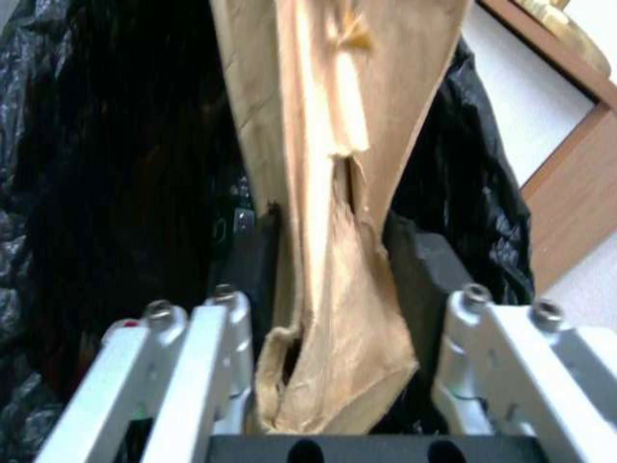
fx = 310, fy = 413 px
Q1. depth of point column 499, row 199
[A] 30.0 centimetres
[B] 45.7 centimetres
[C] 19.7 centimetres
[D] 12.9 centimetres
A1. C

Q2. What distance is point column 499, row 70 from the camera at?
[A] 164.6 centimetres
[B] 38.2 centimetres
[C] 101.2 centimetres
[D] 62.2 centimetres
A2. B

Q3. From where this photo was taken, how far away is point column 484, row 175?
[A] 12.1 centimetres
[B] 19.9 centimetres
A3. B

